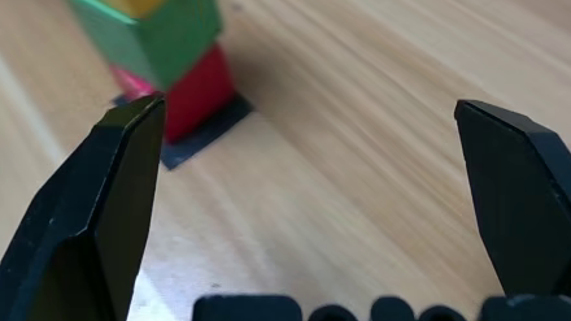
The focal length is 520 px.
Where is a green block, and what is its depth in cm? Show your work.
Position in the image: (161, 46)
Edges: (91, 37), (220, 23)
Size in pixels = sqrt((220 - 91)^2 + (37 - 23)^2) = 130 px
Physical size ≈ 5.2 cm
Distance from the camera = focal length * physical size / size in pixels = 520 * 5.2 / 130 = 20.8 cm
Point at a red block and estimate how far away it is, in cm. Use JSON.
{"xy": [204, 90], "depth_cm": 22.8}
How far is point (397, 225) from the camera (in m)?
0.197
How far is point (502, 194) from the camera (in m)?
0.106
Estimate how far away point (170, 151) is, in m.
0.233
